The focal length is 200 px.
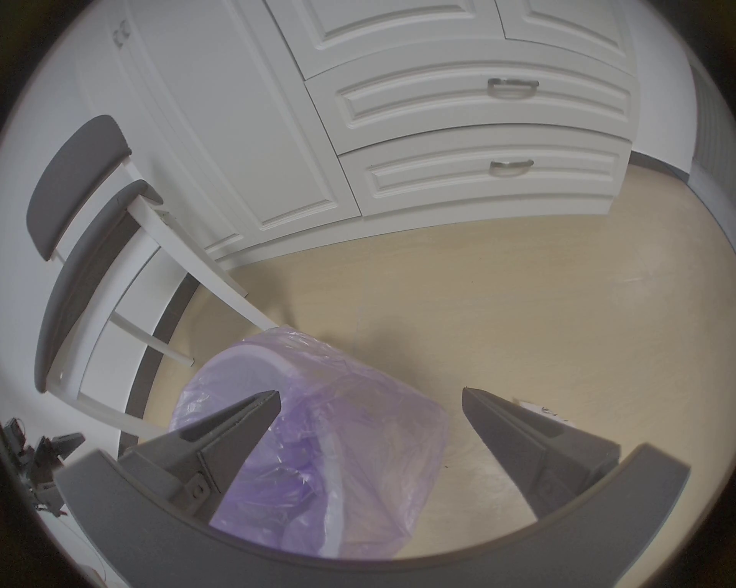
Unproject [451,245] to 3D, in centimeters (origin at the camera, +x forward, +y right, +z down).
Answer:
(48.5, 21.9, -12.8)

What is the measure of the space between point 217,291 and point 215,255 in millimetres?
672

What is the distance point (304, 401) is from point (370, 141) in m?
0.477

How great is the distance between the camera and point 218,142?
0.360 meters

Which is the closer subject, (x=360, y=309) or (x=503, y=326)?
(x=503, y=326)

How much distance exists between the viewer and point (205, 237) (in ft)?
2.147

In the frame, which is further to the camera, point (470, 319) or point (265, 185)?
point (265, 185)

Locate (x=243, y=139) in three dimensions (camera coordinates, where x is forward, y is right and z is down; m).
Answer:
(0.362, -0.307, -0.385)

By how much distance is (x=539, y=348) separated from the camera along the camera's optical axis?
27.6 cm

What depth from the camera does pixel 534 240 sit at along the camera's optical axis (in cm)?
40.3

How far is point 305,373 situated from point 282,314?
438 mm

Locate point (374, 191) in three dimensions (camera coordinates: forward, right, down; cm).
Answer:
(47.3, 1.7, -26.4)

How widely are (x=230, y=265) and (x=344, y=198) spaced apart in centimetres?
67.2

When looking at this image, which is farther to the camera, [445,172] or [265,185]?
[265,185]

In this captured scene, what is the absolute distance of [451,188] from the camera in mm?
433

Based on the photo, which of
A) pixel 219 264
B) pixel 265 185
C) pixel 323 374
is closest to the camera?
pixel 323 374

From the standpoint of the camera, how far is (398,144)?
367mm

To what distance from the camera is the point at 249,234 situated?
2.075ft

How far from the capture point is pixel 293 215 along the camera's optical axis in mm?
560

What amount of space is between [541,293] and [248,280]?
91.5cm

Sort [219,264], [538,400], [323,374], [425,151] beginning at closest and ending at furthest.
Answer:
[323,374]
[538,400]
[425,151]
[219,264]

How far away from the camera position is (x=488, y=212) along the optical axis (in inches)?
18.66

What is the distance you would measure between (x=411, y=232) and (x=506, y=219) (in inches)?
11.05
